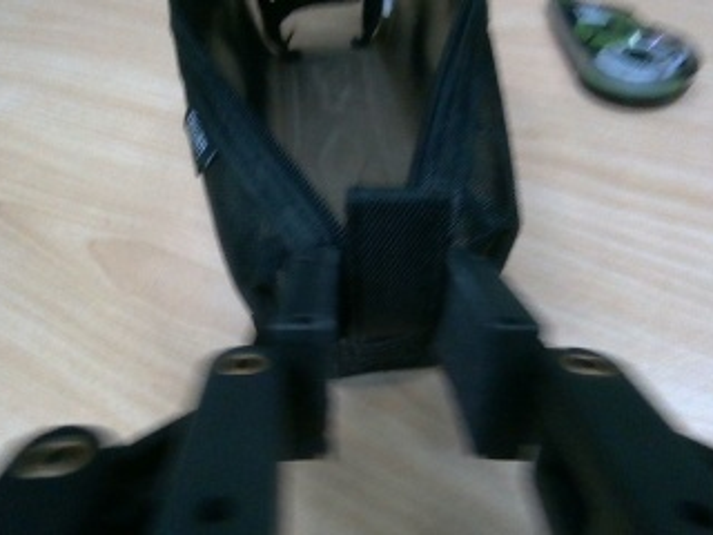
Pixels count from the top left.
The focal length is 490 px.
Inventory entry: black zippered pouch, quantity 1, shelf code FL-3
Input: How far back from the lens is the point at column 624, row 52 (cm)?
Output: 22.5
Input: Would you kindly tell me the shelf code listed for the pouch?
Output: Shelf code FL-3
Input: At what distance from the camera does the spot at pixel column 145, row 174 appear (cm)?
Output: 21.6
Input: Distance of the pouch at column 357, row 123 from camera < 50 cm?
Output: Yes.
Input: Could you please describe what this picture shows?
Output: A robot gripper's dark jaws are at the end of an open black zippered pouch, with a small green and clear object lying nearby.
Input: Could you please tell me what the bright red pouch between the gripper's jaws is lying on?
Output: The pouch is actually black, and it is lying on a light wood-grain surface.
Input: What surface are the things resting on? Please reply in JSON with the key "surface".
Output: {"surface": "light wood-grain tabletop"}
